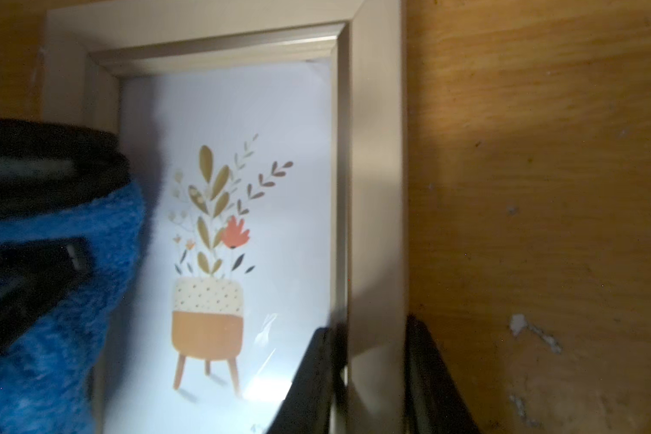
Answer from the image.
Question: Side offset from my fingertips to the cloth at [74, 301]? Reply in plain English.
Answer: The left/right gap between the gripper fingers and the cloth at [74, 301] measures 9.0 cm left.

